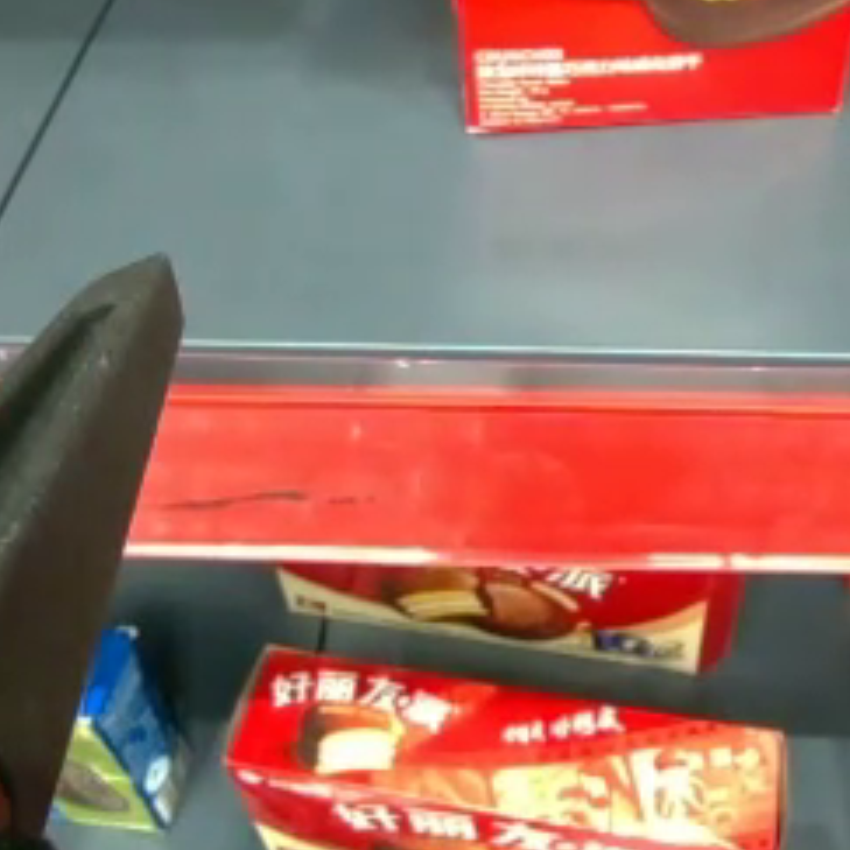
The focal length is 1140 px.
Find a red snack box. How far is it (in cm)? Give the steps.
Location: (592, 809)
Opposite edges: (229, 747), (777, 841)
Apparent span = √((777 − 229)² + (841 − 747)²) = 556 px
True span ≈ 24.3 cm
Depth = focal length × true span / apparent span = 1140 × 24.3 / 556 = 49.8 cm
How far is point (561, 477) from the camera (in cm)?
24.5
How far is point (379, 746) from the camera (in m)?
0.51
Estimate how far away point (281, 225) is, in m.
0.27
